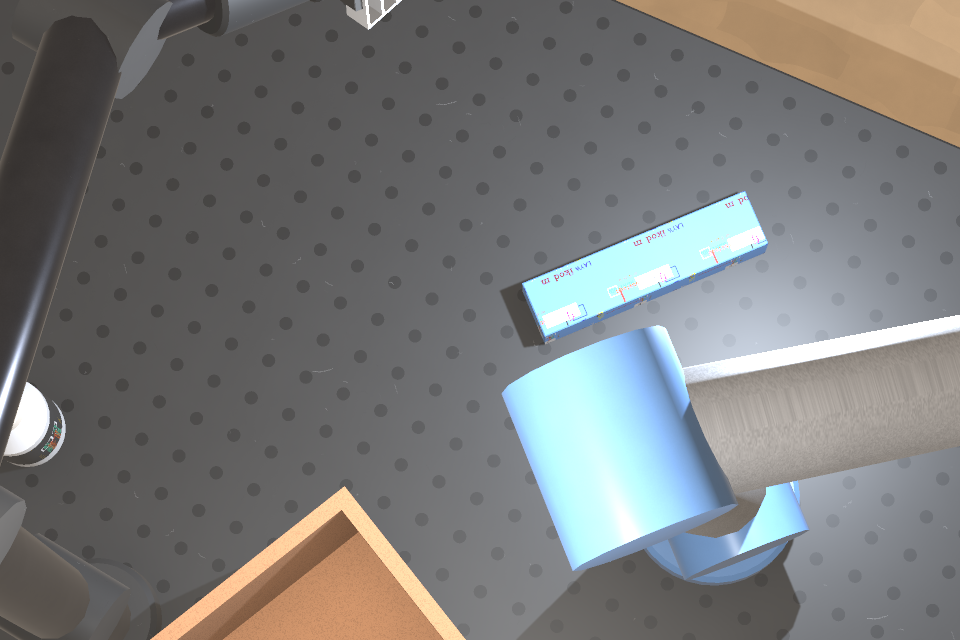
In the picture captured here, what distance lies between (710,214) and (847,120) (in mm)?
138

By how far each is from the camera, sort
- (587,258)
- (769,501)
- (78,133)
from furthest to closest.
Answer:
(587,258), (769,501), (78,133)

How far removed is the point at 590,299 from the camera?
2.12 metres

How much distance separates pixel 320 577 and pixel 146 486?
147 mm

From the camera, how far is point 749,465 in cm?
153.9

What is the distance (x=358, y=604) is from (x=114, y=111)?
419mm

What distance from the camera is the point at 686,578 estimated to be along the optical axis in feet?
6.64

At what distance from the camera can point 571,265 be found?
2.13 m

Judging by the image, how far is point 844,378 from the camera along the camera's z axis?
5.120 ft

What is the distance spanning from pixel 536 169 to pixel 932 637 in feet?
1.50

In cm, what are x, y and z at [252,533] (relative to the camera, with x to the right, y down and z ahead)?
(-16.9, 15.8, 214.1)

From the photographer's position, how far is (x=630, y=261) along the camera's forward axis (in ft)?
6.98

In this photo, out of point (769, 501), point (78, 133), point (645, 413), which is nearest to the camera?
point (645, 413)

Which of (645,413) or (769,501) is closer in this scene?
(645,413)

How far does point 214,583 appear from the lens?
2136 mm

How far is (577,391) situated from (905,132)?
2.455 ft

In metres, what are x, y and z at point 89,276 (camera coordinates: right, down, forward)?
(-0.294, -0.033, 2.176)

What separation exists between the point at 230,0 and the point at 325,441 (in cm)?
49.5

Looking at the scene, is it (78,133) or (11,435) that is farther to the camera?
(11,435)

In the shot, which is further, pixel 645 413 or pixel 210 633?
pixel 210 633

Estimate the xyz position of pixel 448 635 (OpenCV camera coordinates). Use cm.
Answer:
(-2.1, 21.4, 195.5)

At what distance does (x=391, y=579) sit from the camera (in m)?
2.13

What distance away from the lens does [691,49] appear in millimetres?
2192
